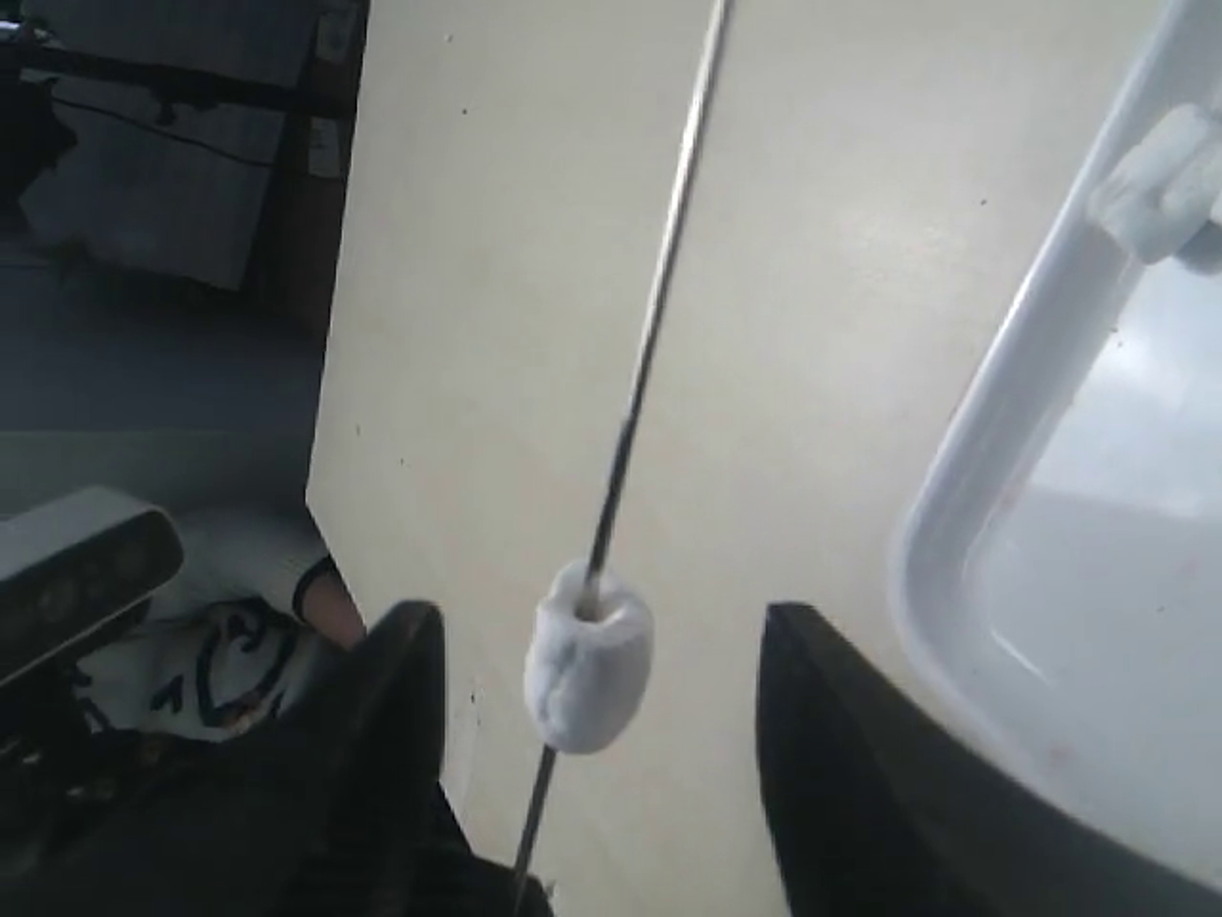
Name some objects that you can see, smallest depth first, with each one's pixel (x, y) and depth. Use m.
white marshmallow: [1163, 191], 0.179 m
white plastic tray: [1058, 570], 0.206 m

